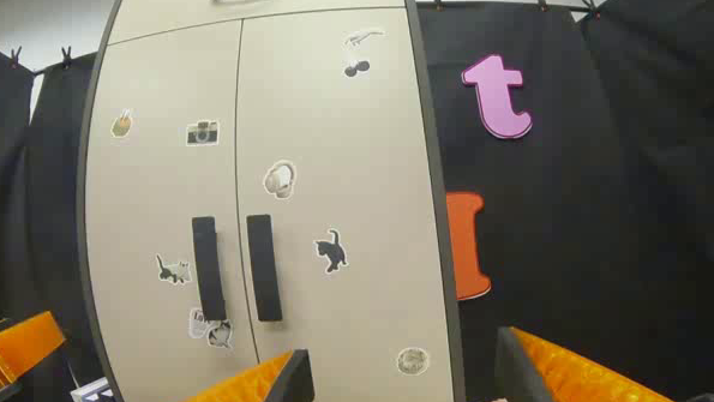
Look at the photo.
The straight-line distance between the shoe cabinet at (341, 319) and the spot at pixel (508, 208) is 0.575 m.
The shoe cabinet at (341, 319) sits 0.447 m from the camera.
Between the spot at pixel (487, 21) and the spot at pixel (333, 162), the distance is 0.811 m.
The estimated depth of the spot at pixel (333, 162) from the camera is 0.477 m.
